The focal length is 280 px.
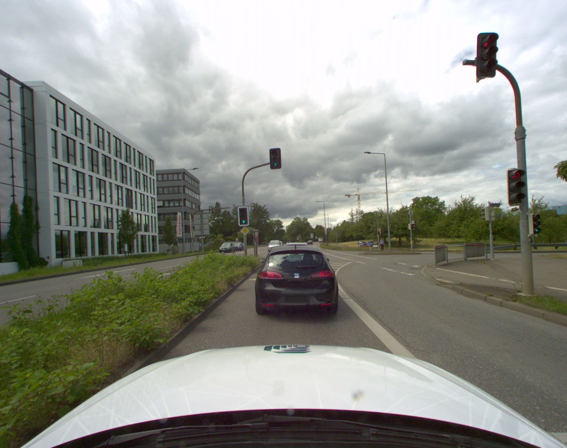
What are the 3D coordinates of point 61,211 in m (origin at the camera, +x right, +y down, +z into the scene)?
(-23.84, -1.24, 30.21)

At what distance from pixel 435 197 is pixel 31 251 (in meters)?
67.2

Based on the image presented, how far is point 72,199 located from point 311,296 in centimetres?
3660

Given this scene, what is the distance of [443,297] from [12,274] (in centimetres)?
1756

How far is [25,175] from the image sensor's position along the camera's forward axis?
28.9m

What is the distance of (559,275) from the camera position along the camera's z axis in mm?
10451

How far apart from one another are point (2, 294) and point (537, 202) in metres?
64.2

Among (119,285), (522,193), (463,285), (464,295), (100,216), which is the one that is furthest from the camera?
(100,216)

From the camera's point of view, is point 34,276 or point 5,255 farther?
point 5,255

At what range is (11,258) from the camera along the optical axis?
2591 cm

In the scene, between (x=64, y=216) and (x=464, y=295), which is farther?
(x=64, y=216)

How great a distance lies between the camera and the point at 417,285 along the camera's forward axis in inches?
364

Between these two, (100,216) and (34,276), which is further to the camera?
(100,216)

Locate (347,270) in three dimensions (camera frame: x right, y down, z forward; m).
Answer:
(3.24, 2.37, 14.08)

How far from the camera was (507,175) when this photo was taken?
22.5ft

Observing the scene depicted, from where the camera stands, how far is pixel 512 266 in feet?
44.3

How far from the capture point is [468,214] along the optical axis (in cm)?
4472

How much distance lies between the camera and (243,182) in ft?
55.7

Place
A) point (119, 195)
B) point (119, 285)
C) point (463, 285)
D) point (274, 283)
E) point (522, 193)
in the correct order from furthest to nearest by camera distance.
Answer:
point (119, 195)
point (463, 285)
point (522, 193)
point (119, 285)
point (274, 283)

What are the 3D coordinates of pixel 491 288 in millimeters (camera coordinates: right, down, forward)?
(5702, 1750, 7609)

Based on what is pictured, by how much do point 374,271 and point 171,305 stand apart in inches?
427

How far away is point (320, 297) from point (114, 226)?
139 ft

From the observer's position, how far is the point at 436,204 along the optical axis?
195 ft
